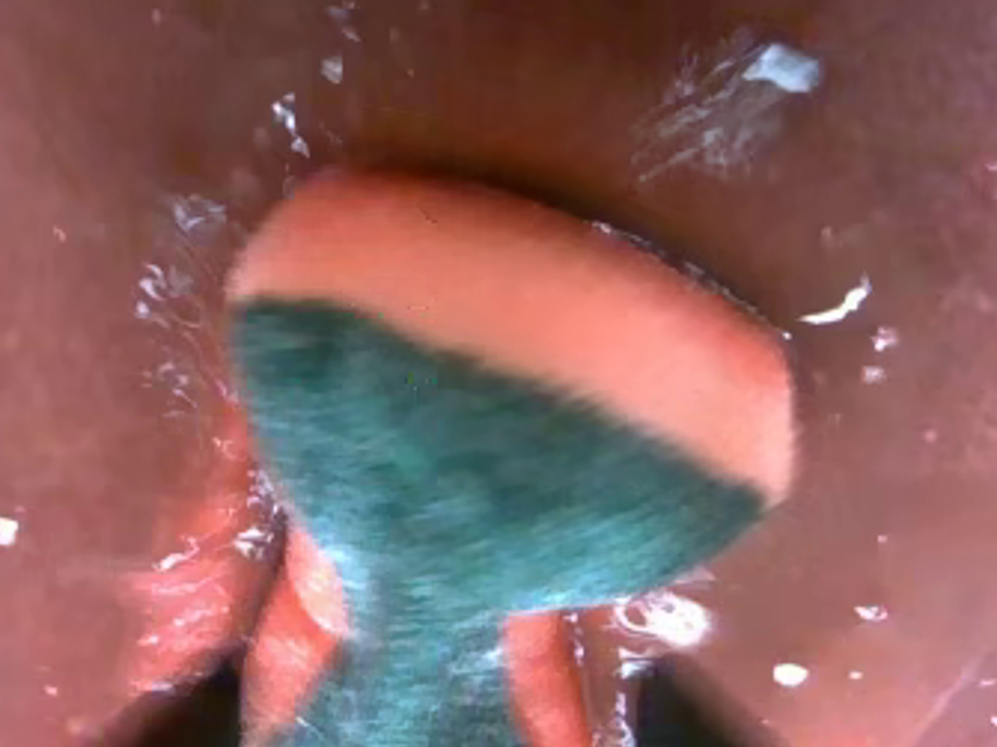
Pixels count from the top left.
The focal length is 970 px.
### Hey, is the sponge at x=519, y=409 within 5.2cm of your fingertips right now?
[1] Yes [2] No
1

